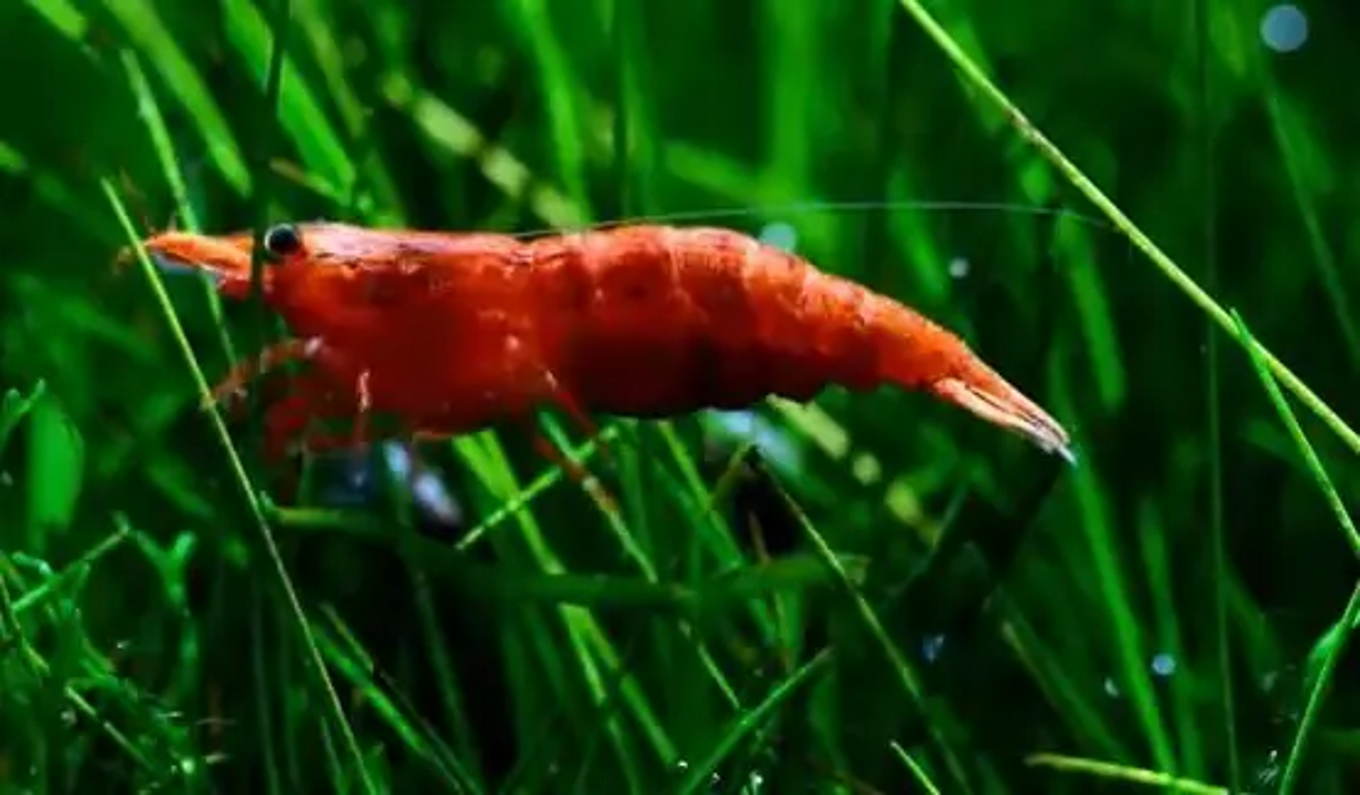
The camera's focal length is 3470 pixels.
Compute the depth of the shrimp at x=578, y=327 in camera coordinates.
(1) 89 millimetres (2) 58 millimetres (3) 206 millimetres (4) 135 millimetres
1
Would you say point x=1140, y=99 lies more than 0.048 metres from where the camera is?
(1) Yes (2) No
1
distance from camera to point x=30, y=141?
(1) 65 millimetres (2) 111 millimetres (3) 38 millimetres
2
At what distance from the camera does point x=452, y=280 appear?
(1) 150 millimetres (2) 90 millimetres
2
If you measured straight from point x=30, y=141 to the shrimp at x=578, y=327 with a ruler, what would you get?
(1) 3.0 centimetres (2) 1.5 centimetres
1
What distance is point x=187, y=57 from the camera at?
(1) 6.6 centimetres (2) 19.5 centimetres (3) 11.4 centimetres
3
